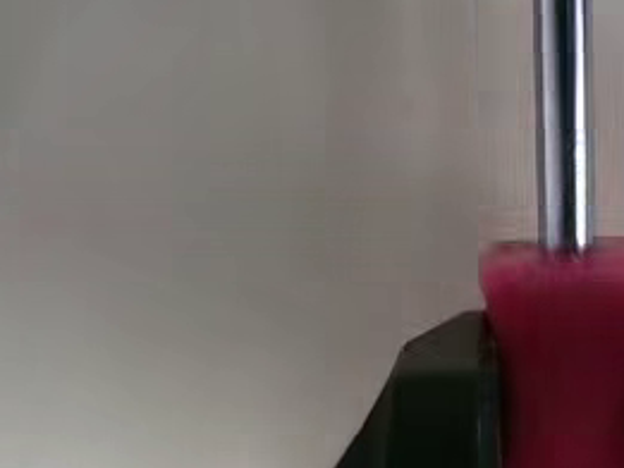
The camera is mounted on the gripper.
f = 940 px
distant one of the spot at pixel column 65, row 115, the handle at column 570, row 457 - The spot at pixel column 65, row 115.
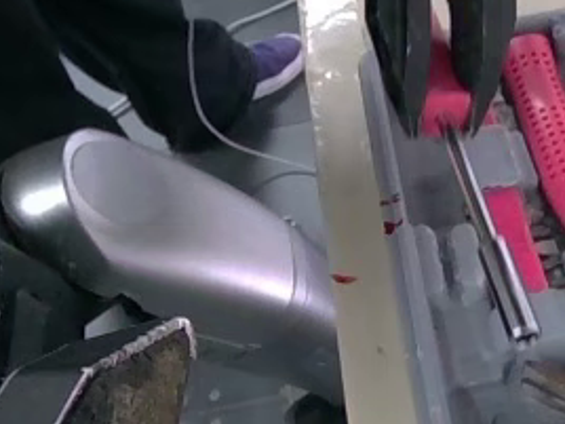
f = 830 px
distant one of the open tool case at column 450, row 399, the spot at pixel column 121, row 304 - The spot at pixel column 121, row 304.
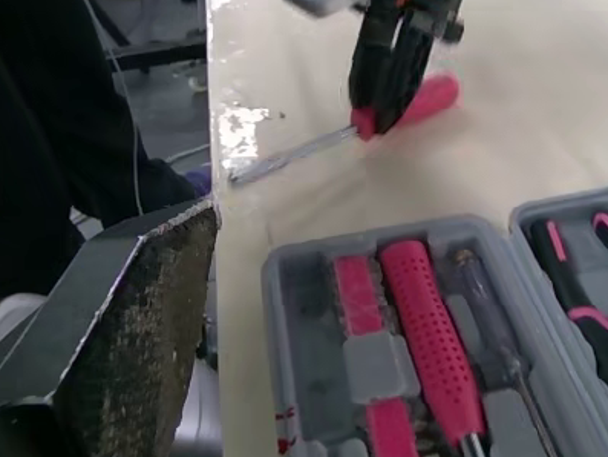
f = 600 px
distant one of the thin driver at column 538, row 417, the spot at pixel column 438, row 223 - The spot at pixel column 438, row 223.
